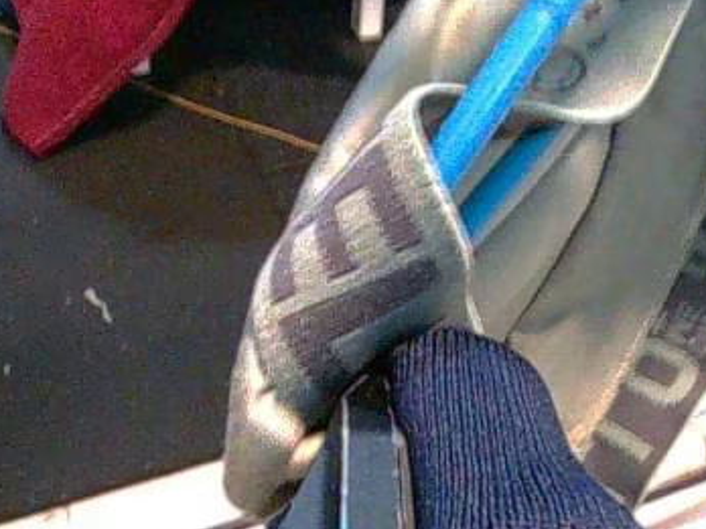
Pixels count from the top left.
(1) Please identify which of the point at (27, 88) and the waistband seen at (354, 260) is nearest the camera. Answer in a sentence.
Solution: The point at (27, 88) and the waistband seen at (354, 260) differ in depth, and the closer of them is the waistband seen at (354, 260).
